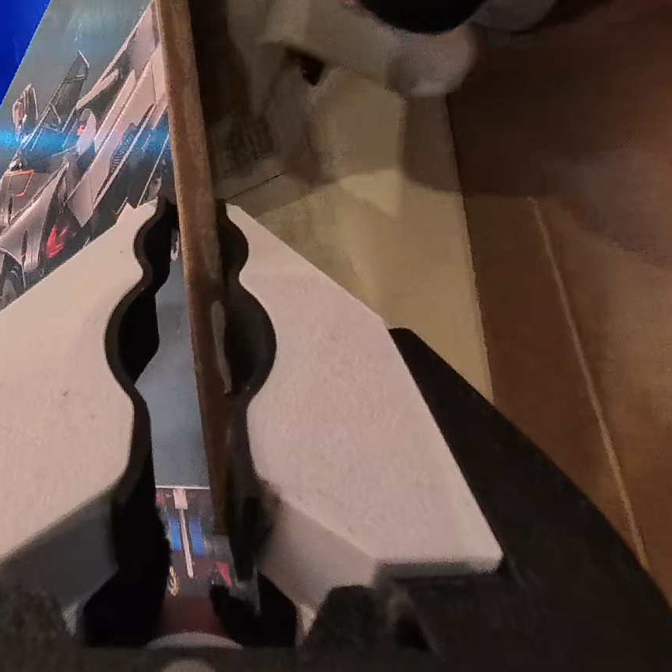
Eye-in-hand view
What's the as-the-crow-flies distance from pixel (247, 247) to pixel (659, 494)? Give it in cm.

Approximately 11.7 cm.

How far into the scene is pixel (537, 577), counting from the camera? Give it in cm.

Around 7.1 cm.

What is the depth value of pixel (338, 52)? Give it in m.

The depth is 0.137 m.

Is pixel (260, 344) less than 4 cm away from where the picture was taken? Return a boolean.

false

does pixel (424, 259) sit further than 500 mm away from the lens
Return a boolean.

false

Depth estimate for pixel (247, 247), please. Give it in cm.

Pixel (247, 247) sits about 11.2 cm away.

